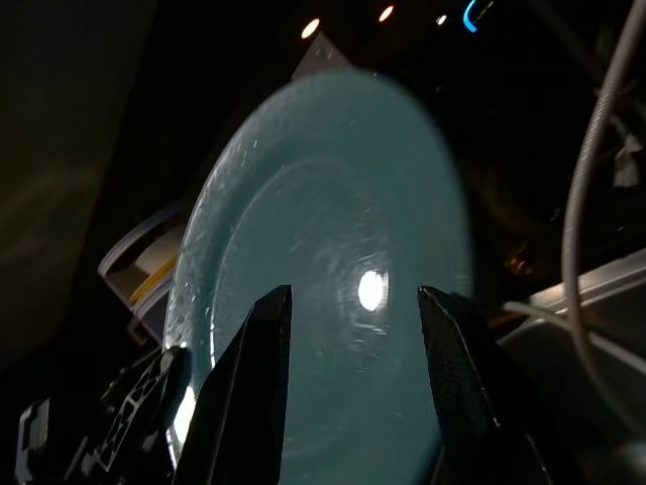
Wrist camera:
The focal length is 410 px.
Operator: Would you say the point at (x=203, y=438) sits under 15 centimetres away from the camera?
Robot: yes
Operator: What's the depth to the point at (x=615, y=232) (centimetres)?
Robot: Around 39.5 centimetres.
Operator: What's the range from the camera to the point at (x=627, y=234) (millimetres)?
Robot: Maybe 382 millimetres.
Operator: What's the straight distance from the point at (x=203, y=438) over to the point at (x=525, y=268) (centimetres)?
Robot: Close to 46.0 centimetres.
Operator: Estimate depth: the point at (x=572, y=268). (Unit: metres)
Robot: Looks like 0.294 metres.
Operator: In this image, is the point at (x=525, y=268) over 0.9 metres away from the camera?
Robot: no
